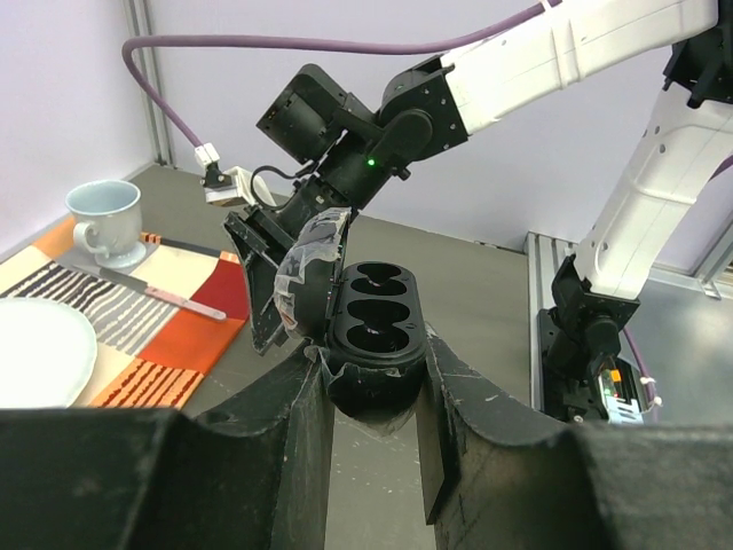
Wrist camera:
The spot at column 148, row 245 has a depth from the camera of 64.4 centimetres.
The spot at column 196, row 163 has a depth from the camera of 89.7 centimetres.
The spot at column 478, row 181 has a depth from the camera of 77.6 centimetres.
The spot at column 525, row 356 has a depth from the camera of 57.5 centimetres.
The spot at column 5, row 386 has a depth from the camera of 43.0 centimetres.
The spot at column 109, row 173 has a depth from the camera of 78.5 centimetres.
